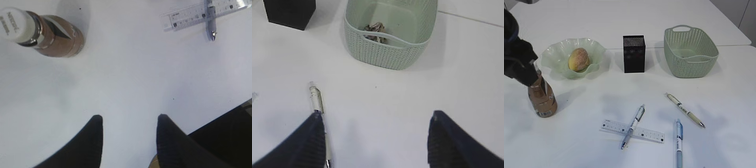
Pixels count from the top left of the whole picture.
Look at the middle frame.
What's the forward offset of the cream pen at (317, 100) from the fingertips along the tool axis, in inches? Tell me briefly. To be level with the cream pen at (317, 100), the gripper must still advance 10.1 inches.
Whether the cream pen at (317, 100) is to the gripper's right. Nope.
